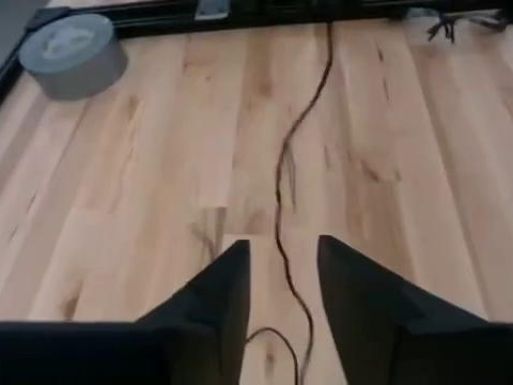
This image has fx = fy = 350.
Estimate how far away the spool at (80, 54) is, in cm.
47.4
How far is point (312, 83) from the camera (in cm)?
44.9
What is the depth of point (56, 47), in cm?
48.5
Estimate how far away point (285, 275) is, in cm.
31.4
